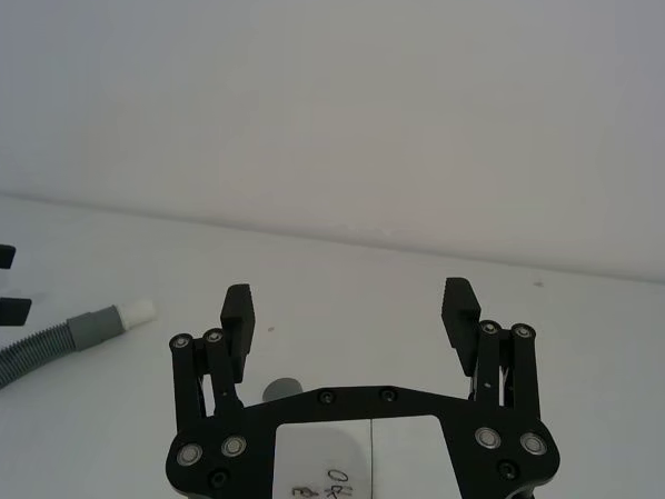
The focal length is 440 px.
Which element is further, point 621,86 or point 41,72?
point 41,72

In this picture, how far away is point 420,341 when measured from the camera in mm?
358

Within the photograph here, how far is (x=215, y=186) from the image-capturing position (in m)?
0.477

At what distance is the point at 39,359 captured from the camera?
314 millimetres

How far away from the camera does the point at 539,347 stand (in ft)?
1.179

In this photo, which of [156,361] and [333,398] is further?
[156,361]

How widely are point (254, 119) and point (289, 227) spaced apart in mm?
123

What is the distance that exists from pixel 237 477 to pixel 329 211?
1.251 feet

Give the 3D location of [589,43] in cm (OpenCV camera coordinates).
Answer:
(20.2, -16.2, 34.0)

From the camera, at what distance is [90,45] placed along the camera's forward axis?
0.413 meters

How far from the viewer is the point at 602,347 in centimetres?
36.2

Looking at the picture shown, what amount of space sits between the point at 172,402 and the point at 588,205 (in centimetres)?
40.0

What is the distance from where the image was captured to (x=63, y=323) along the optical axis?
32.5 cm

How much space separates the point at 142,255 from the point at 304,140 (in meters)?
0.200

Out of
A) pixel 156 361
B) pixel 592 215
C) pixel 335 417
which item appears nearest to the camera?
pixel 335 417

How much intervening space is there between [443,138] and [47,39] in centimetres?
39.0

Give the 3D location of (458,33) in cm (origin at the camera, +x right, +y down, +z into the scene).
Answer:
(10.2, -17.5, 35.1)

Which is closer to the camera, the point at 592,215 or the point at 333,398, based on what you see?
the point at 333,398

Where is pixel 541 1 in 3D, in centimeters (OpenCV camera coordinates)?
(15.9, -18.9, 32.9)

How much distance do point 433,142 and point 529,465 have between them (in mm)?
345

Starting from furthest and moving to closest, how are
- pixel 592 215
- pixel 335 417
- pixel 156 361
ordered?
pixel 592 215 → pixel 156 361 → pixel 335 417

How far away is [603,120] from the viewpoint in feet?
1.214

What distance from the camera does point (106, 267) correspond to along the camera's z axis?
0.421 m
